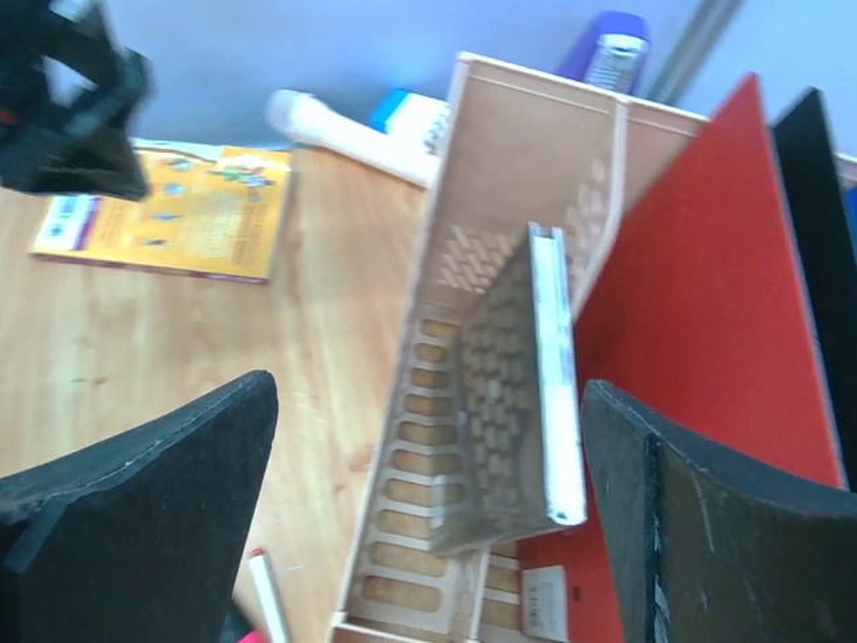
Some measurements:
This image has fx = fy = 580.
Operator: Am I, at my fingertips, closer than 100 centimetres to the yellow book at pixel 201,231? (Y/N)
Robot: Y
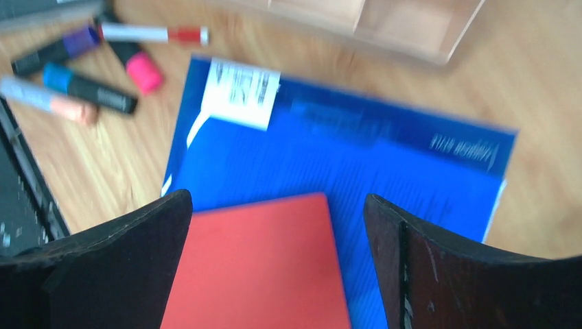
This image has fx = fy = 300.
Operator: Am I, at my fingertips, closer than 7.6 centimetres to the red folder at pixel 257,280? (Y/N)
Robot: N
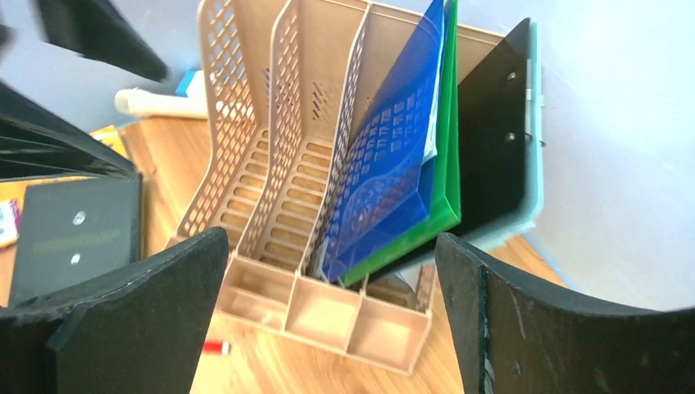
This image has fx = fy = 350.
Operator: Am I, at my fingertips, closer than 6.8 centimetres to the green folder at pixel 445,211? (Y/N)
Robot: N
